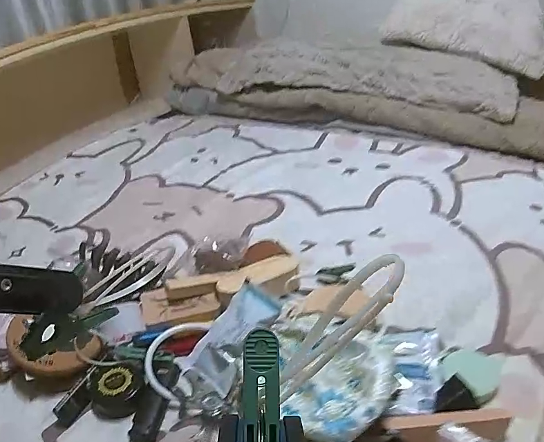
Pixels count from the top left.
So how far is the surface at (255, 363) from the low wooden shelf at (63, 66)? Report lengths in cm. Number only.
123.7
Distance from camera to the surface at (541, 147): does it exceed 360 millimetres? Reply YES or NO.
YES
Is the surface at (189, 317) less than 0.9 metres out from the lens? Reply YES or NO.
YES
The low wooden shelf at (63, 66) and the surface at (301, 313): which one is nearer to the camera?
surface at (301, 313)
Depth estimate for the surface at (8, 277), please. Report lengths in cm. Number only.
14.3
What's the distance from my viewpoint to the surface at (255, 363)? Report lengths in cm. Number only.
12.7
